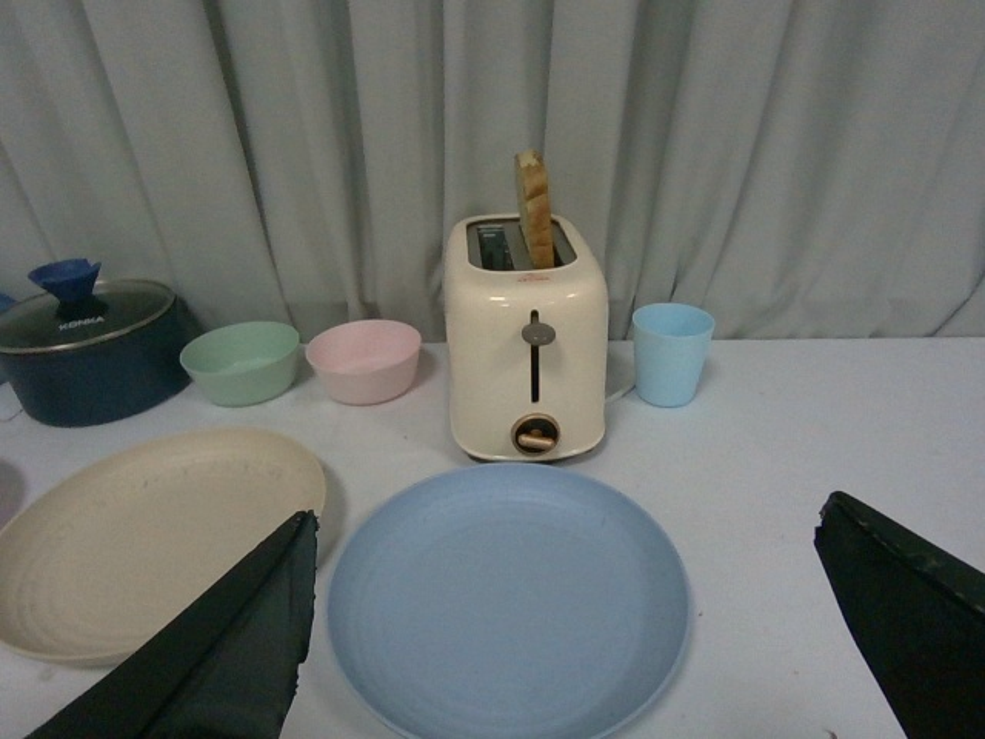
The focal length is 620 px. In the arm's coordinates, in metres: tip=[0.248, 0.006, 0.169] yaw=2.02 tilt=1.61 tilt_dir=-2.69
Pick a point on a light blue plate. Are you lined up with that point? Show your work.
Light blue plate: pixel (508, 599)
Going straight down, the gripper lands: below the image
Offset right in the image ~ -0.006 m
Offset up in the image ~ 0.208 m
Image right, in the arm's axes = (cos(yaw), sin(yaw)) = (cos(2.02), sin(2.02)) = (-0.434, 0.901)
Image up, in the arm's axes = (-sin(yaw), cos(yaw)) = (-0.901, -0.434)
Move = offset right * image right + offset up * image up = -0.006 * (-0.434, 0.901) + 0.208 * (-0.901, -0.434) = (-0.185, -0.096) m
New position = tip + move = (0.248, 0.006) + (-0.185, -0.096) = (0.063, -0.090) m
Length of the move = sqrt((-0.185)**2 + (-0.096)**2) = 0.208 m
Lined up (within 0.02 m)? 0.208 >= 0.02, so no
